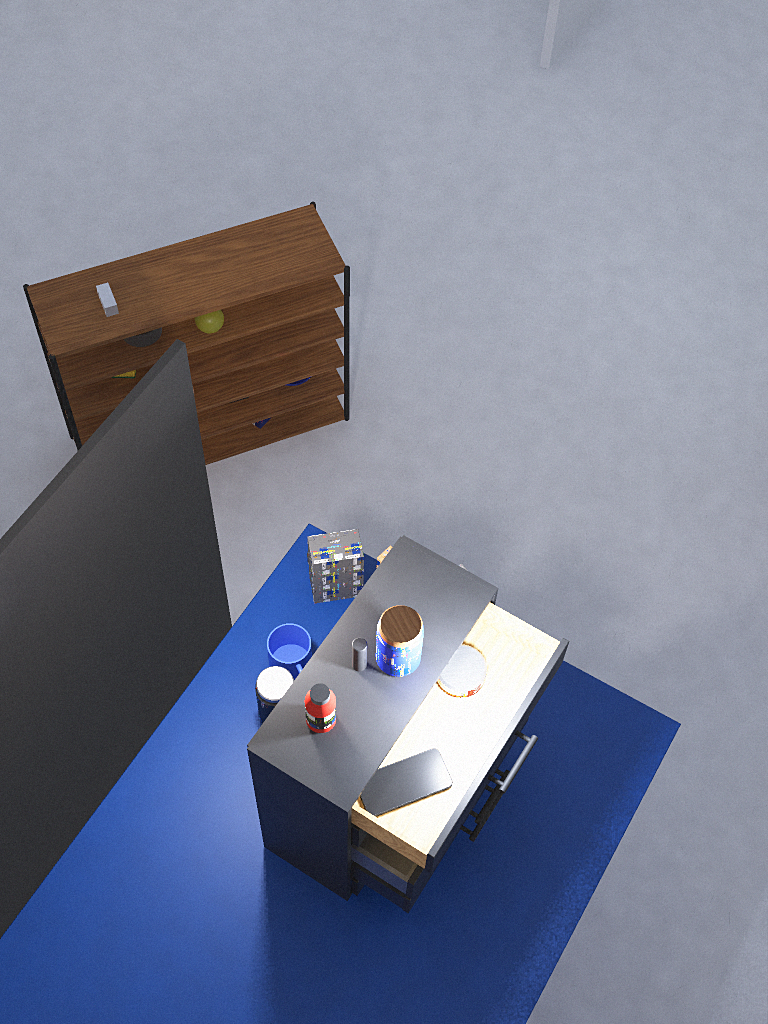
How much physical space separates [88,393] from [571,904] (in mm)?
1879

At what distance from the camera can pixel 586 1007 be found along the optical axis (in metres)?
3.123

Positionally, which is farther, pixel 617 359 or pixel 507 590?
pixel 617 359

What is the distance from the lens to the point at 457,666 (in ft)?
7.159

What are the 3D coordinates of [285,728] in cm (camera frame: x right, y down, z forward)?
(-15.3, 33.6, 205.5)

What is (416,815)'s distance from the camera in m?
2.085

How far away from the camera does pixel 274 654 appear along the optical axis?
2.661m

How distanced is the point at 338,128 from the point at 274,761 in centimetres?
313.0

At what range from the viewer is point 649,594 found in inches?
145.78

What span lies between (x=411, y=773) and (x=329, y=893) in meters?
0.440

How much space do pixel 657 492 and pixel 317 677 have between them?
202.3cm

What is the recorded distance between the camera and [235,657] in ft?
8.728

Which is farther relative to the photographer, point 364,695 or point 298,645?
point 298,645

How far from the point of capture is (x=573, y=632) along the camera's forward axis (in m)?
3.635

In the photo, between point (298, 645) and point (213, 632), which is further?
point (213, 632)

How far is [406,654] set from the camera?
2.031m

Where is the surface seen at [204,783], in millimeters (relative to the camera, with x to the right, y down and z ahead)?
(-342, 518, 2522)
